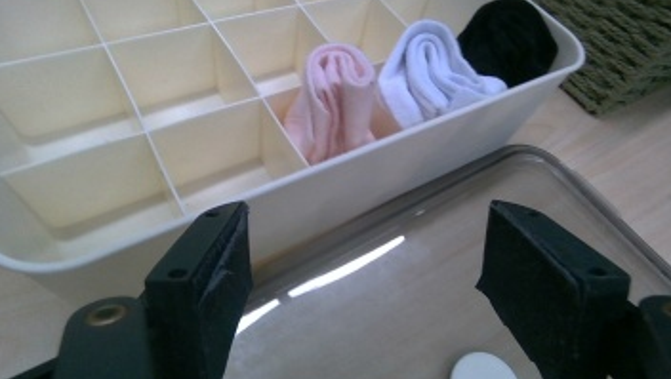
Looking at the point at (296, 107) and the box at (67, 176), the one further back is the point at (296, 107).
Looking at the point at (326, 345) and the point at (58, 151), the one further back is the point at (58, 151).
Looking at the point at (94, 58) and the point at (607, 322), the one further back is the point at (94, 58).
